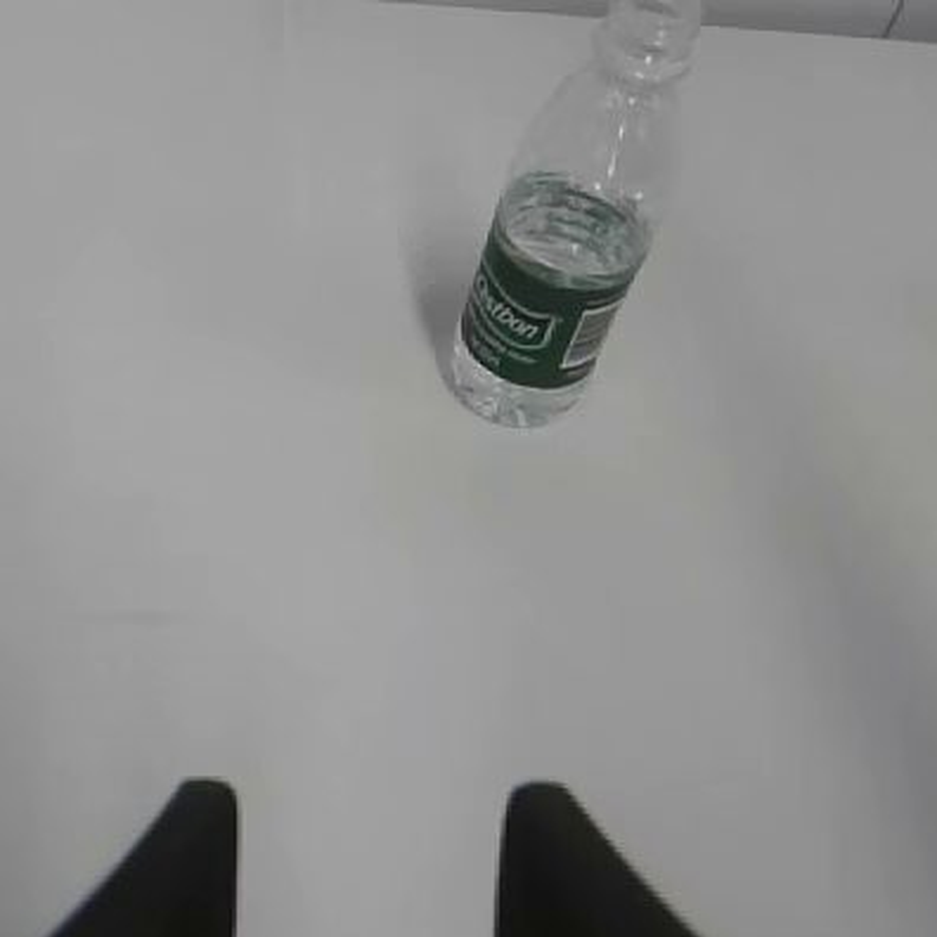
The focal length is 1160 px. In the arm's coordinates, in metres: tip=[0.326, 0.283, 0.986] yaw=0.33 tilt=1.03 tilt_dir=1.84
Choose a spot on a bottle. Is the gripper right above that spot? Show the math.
Bottle: pixel (587, 178)
Where the gripper would land: below the image
Gap right in the image: about 0.085 m
Gap up in the image: about 0.291 m
Image right, in the arm's axes = (cos(yaw), sin(yaw)) = (cos(0.33), sin(0.33)) = (0.946, 0.324)
Image up, in the arm's axes = (-sin(yaw), cos(yaw)) = (-0.324, 0.946)
Move = gap right * image right + gap up * image up = 0.085 * (0.946, 0.324) + 0.291 * (-0.324, 0.946) = (-0.014, 0.303) m
Goal = tip + move = (0.326, 0.283) + (-0.014, 0.303) = (0.312, 0.586) m
Distance to move = sqrt((-0.014)^2 + 0.303^2) = 0.303 m
Lined up (within 0.02 m)? 0.303 >= 0.02, so no
